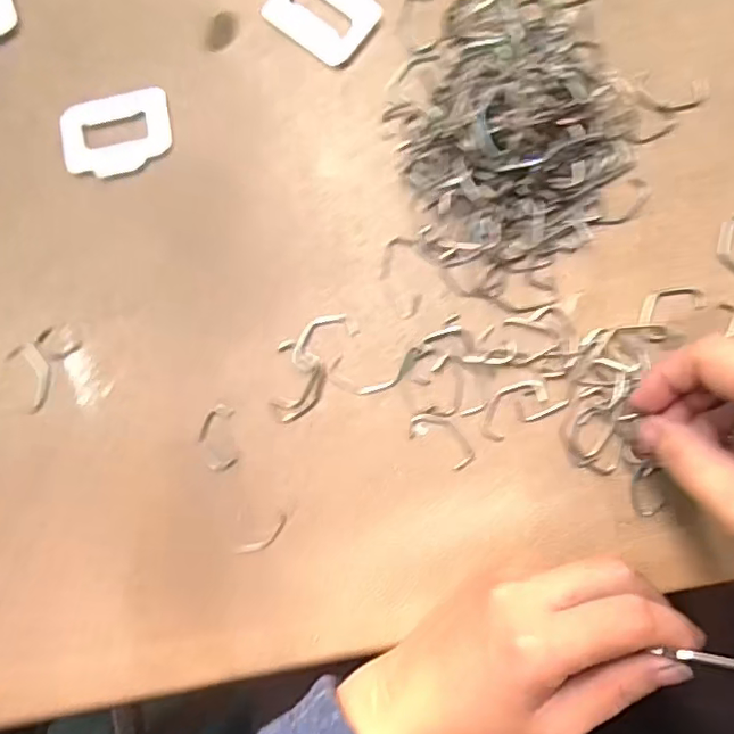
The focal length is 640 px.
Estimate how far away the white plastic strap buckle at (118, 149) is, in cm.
33.2
